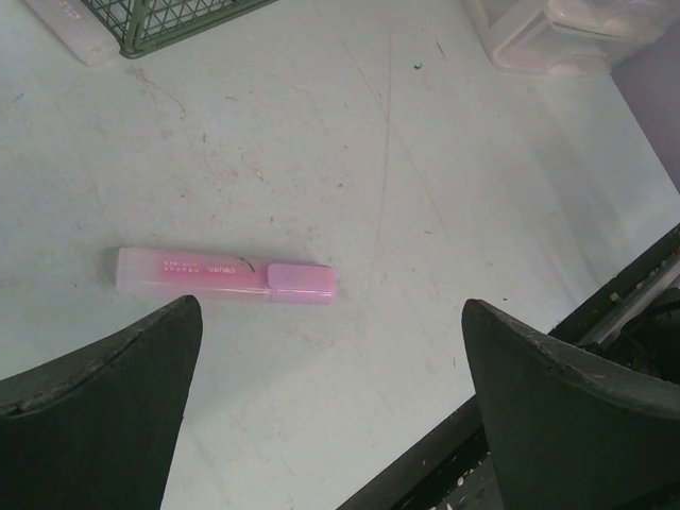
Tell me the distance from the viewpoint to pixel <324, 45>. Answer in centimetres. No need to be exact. 35 cm.
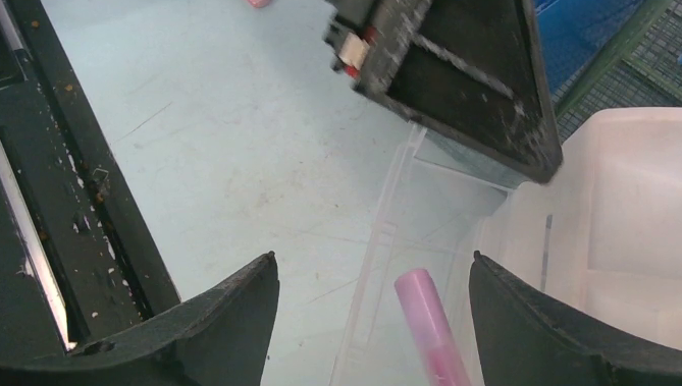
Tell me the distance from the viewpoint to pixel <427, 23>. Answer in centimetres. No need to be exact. 15 cm.
